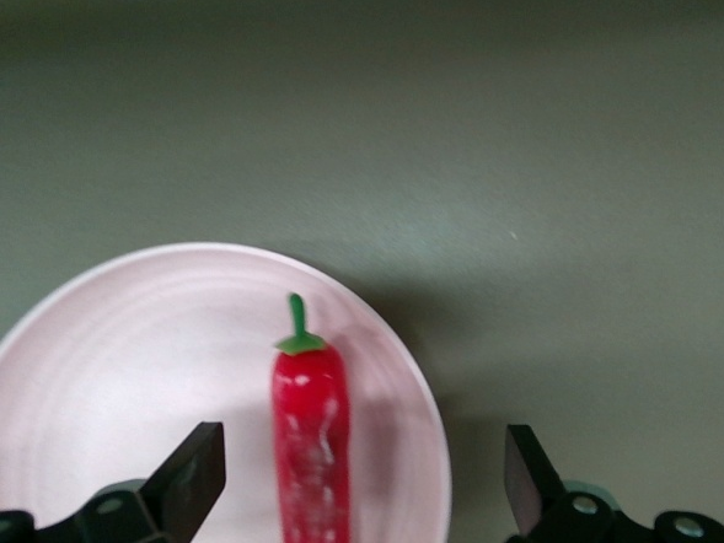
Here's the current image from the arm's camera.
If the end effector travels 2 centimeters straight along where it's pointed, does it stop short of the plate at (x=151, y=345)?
Yes.
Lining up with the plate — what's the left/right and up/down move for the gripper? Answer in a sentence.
Aiming the tool tip at the plate without moving forward requires 9.7 centimeters to the left and 1.8 centimeters up.
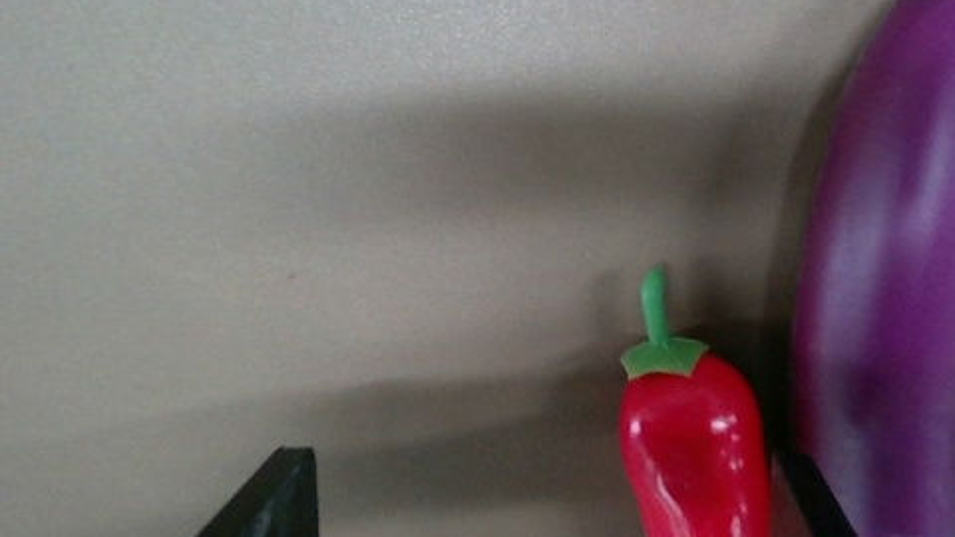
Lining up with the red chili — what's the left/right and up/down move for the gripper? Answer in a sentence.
Aiming the tool tip at the red chili without moving forward requires 3.1 centimeters to the right and 0.5 centimeters up.
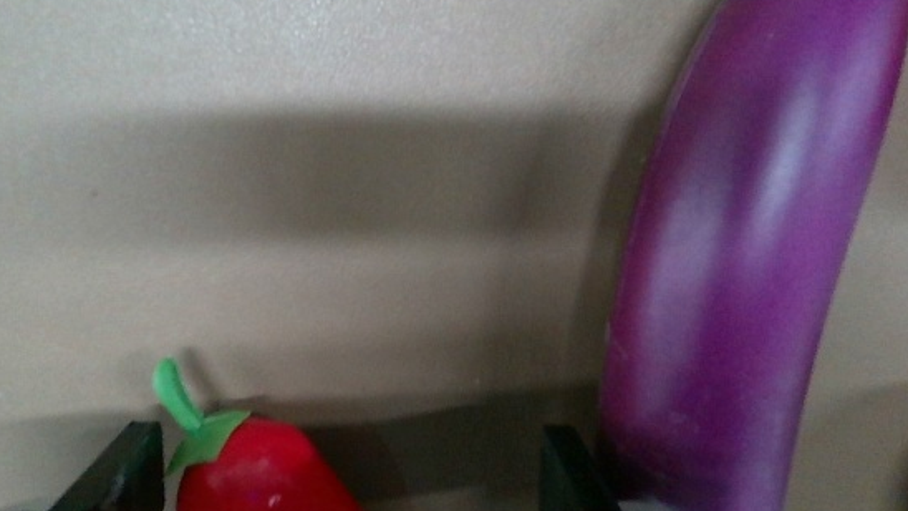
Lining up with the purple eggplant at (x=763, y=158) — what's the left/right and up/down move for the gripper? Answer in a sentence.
Aiming the tool tip at the purple eggplant without moving forward requires 7.6 centimeters to the right and 7.3 centimeters up.
